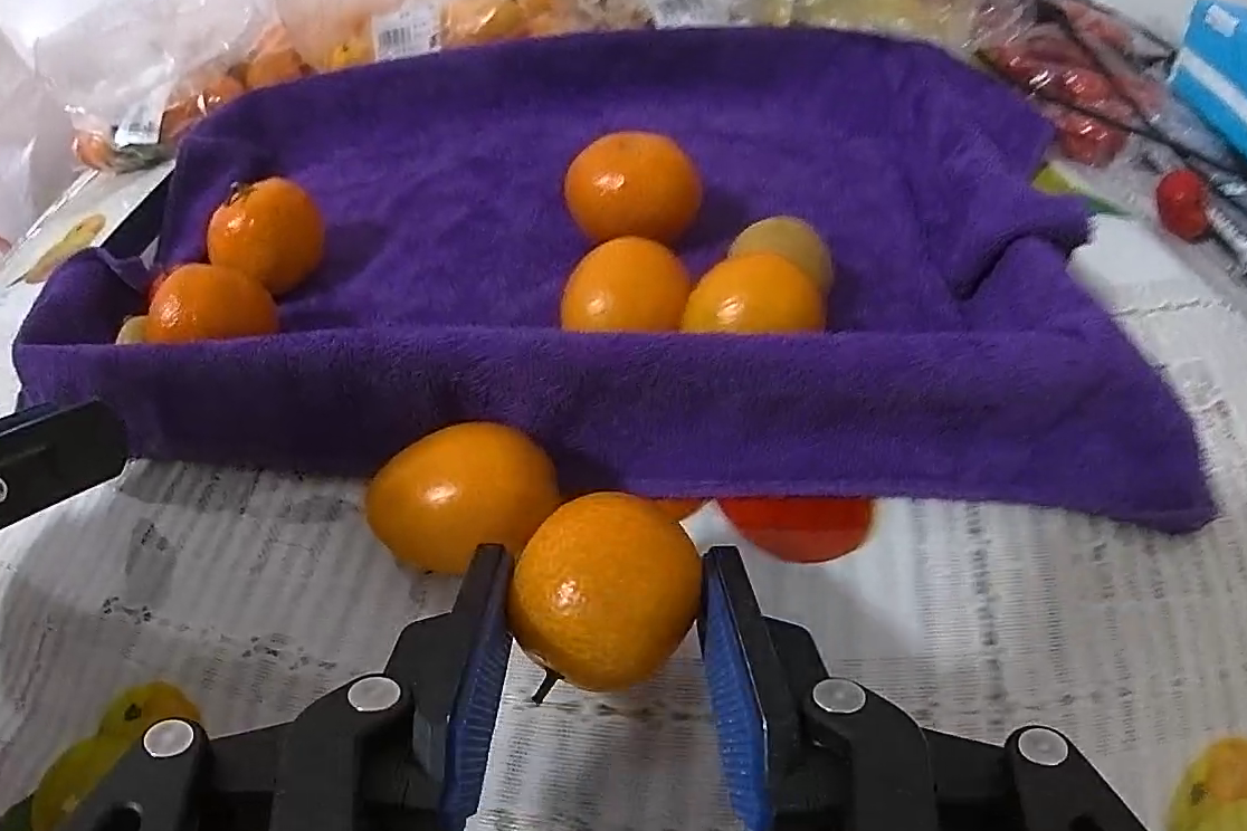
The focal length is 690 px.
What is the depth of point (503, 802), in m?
0.112
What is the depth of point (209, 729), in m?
0.124
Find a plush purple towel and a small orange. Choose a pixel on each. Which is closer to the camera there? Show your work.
Plush purple towel: at (962, 369), depth: about 12.3 cm
Small orange: at (634, 182), depth: about 19.6 cm
Compare the depths: 12.3 < 19.6
Answer: plush purple towel
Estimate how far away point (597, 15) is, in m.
0.299
